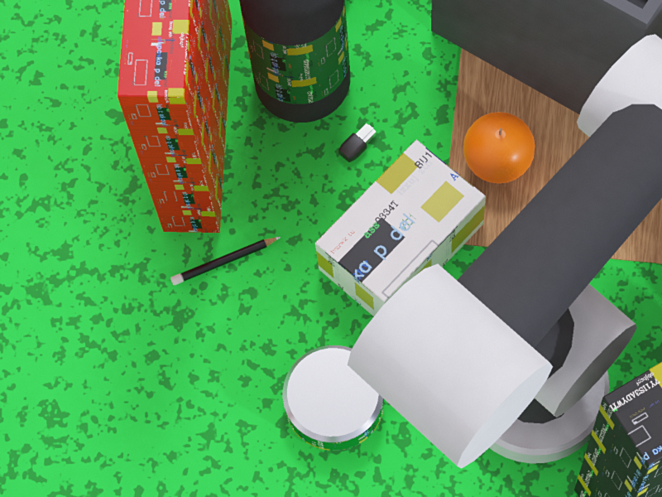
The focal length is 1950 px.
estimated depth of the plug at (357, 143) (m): 1.74
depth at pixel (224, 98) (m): 1.75
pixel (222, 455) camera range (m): 1.66
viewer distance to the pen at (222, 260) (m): 1.71
